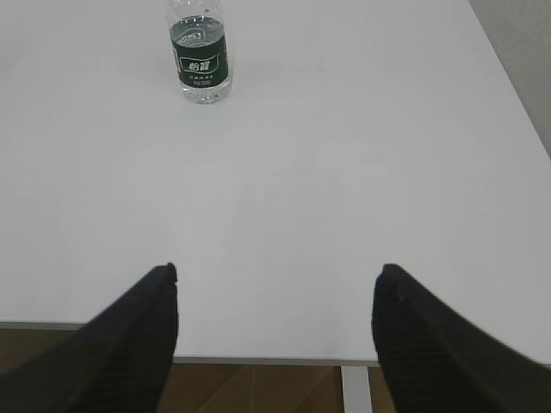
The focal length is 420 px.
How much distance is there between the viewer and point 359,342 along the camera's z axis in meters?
0.34

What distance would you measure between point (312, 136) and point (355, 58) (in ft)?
0.55

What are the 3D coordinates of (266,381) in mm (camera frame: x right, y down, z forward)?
(-28, 468, 1042)

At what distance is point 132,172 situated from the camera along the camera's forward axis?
446 millimetres

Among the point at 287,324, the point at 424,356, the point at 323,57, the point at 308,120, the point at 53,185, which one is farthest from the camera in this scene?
the point at 323,57

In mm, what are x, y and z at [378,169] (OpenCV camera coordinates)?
(108, -23, 453)

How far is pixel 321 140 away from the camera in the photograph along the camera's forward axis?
47.9 centimetres

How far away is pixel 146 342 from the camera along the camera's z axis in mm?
93

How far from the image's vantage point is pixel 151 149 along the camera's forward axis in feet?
1.53

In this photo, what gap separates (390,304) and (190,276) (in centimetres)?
29.1

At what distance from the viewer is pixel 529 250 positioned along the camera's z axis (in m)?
0.39

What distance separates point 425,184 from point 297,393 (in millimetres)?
776

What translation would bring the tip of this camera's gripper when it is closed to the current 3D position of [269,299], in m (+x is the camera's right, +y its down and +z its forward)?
(-0.006, 0.068, 0.239)

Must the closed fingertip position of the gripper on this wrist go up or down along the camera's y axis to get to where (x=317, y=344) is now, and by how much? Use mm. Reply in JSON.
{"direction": "down", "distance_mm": 97}

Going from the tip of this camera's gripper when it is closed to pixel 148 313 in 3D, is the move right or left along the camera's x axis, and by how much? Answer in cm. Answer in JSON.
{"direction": "left", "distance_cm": 2.7}

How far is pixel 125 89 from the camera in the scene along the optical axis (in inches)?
20.87

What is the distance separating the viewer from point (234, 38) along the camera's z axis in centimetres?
60.4

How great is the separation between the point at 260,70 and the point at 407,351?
505 millimetres

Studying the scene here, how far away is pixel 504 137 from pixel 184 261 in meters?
0.38

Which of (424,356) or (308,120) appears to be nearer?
(424,356)

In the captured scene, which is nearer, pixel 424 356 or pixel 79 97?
pixel 424 356

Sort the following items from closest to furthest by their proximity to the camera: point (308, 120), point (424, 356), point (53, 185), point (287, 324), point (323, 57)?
point (424, 356), point (287, 324), point (53, 185), point (308, 120), point (323, 57)

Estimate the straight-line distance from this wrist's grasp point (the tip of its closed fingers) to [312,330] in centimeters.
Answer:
24.2

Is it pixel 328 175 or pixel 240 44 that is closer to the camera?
pixel 328 175

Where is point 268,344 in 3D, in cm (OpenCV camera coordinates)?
(-0.8, 12.2, 33.7)

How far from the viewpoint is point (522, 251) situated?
392mm

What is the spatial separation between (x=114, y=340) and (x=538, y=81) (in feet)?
2.90
